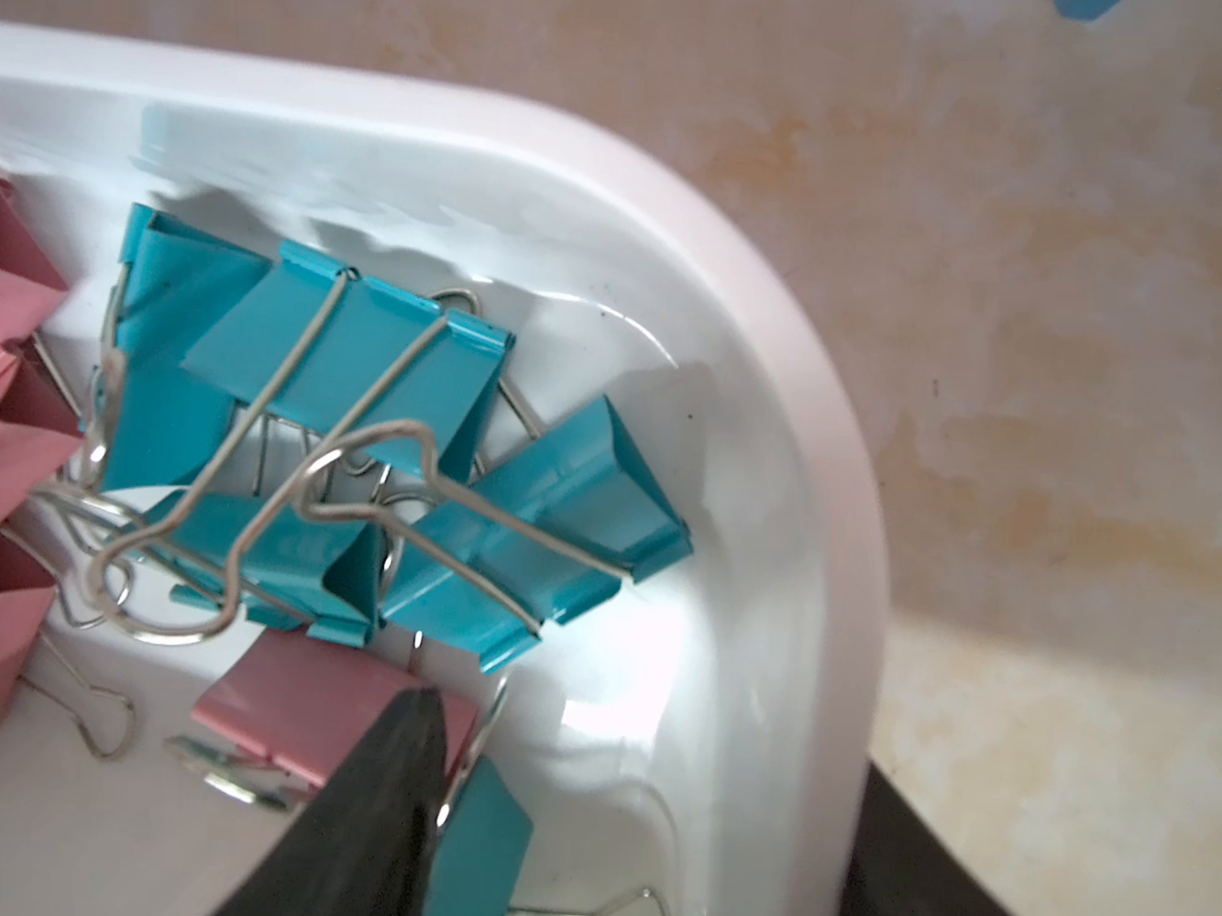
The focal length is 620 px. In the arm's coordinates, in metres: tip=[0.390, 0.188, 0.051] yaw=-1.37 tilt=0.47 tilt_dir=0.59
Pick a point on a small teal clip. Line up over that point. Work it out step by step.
Small teal clip: pixel (188, 280)
Spot straight below the gripper: (625, 628)
Gap right in the picture ≈ -0.092 m
Gap up in the picture ≈ 0.070 m
Picture right, in the arm's axes = (cos(yaw), sin(yaw)) = (cos(-1.37), sin(-1.37)) = (0.199, -0.980)
Picture up, in the arm's axes = (-sin(yaw), cos(yaw)) = (0.980, 0.199)
Move = gap right × picture right + gap up × picture up = -0.092 × (0.199, -0.980) + 0.070 × (0.980, 0.199) = (0.050, 0.104) m
Goal = tip + move = (0.390, 0.188) + (0.050, 0.104) = (0.440, 0.292) m
Distance to move = √(0.050² + 0.104²) = 0.115 m
Lined up before moving (within 0.02 m)? 0.115 ≥ 0.02, so no
